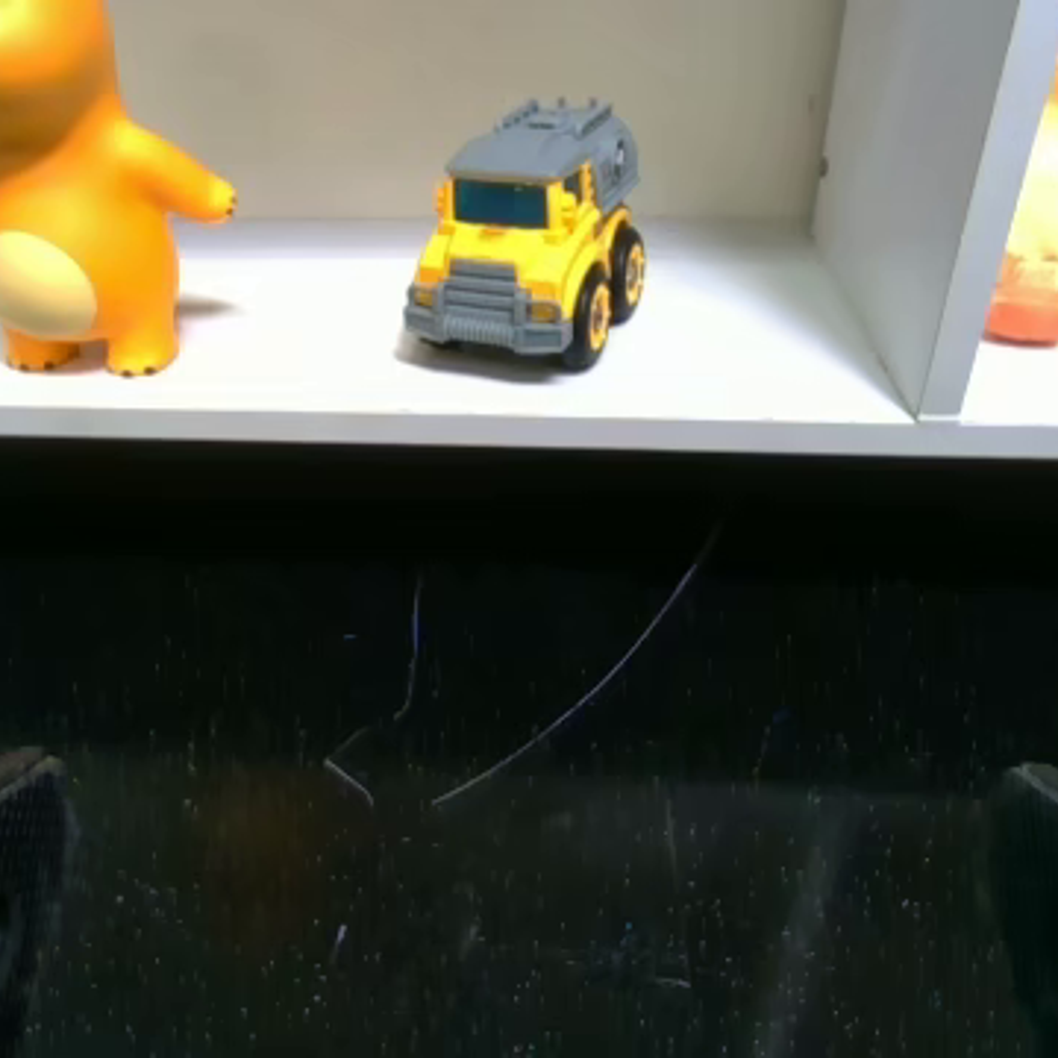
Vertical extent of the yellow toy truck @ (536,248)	7.0 cm.
